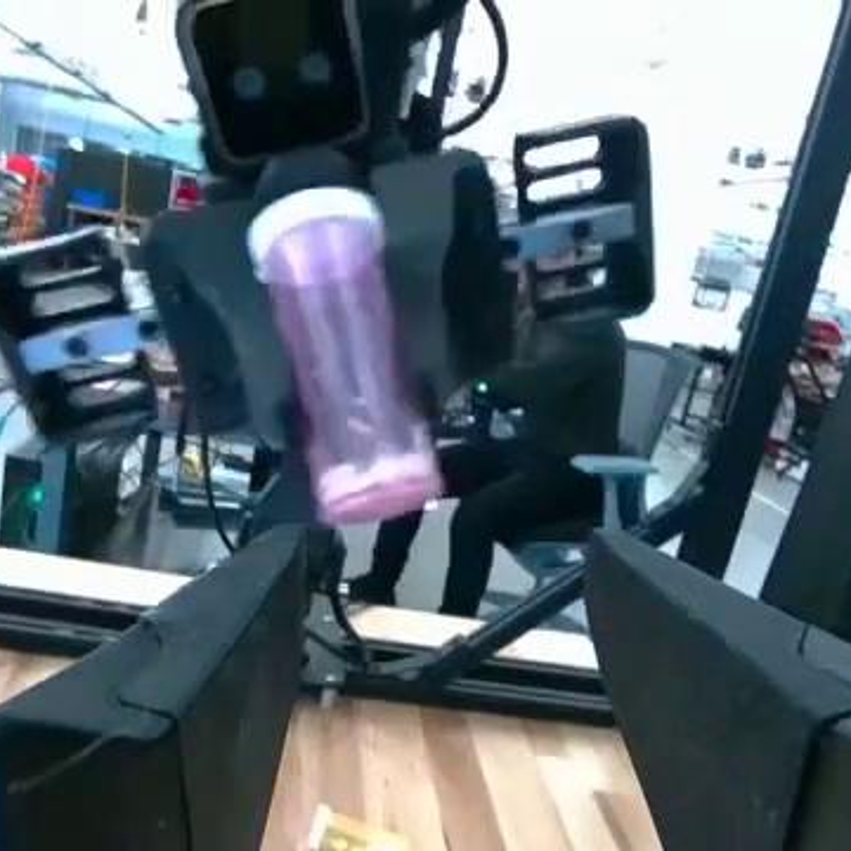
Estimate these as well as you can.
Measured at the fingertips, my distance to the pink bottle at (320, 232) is 2.8 inches.
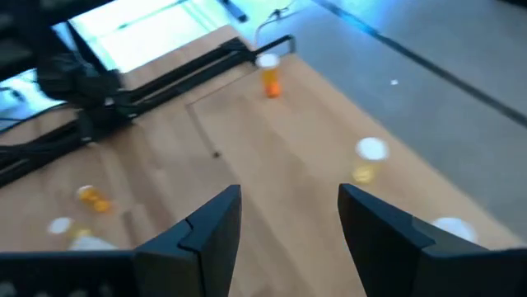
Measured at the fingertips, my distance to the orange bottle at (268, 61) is 11.3 inches.
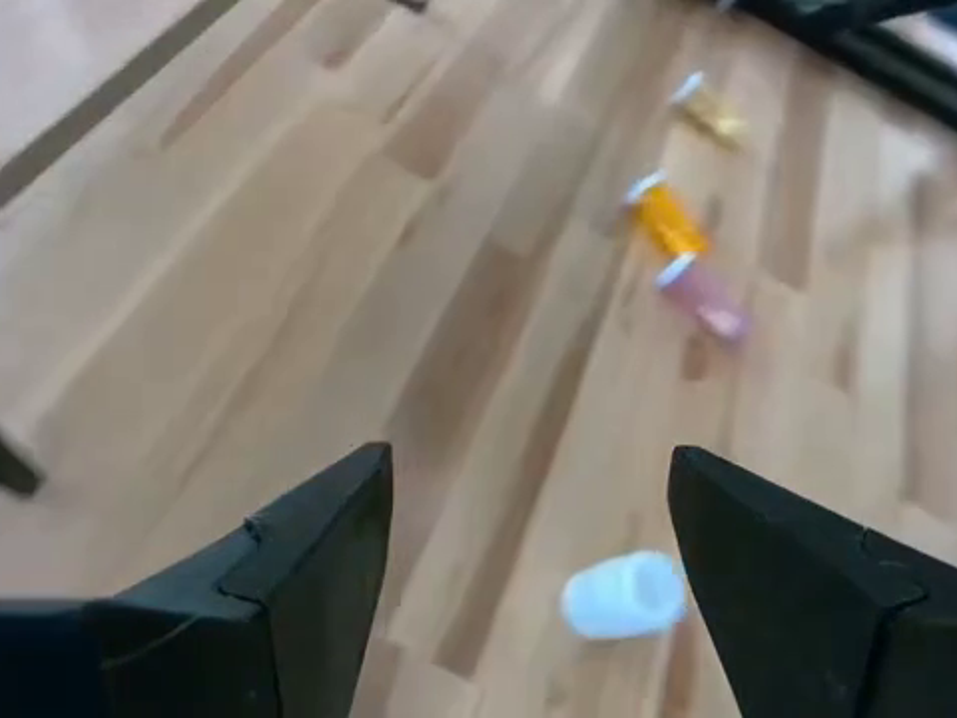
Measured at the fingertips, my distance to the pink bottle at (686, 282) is 13.7 inches.
